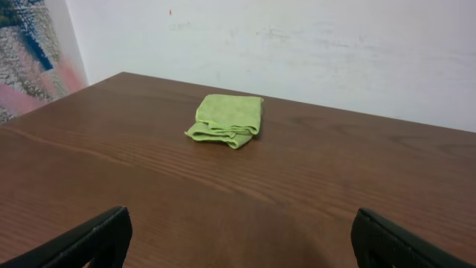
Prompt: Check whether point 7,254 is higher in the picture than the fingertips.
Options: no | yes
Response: no

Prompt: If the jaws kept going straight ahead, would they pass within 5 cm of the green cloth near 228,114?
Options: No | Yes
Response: No

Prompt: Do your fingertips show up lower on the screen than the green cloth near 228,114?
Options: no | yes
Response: yes

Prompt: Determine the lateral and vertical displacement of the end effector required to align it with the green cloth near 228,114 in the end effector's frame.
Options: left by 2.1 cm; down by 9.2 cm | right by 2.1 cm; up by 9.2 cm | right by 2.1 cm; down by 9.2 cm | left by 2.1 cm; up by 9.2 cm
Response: left by 2.1 cm; down by 9.2 cm

